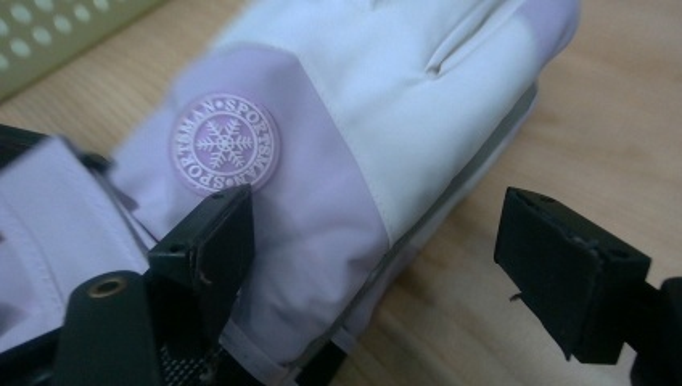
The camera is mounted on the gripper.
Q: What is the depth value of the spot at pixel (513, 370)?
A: About 11.6 centimeters
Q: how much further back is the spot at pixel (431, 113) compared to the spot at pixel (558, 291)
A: About 2.8 centimeters
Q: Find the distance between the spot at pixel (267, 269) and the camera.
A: About 10.0 centimeters
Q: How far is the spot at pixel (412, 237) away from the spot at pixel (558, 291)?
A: About 6.9 centimeters
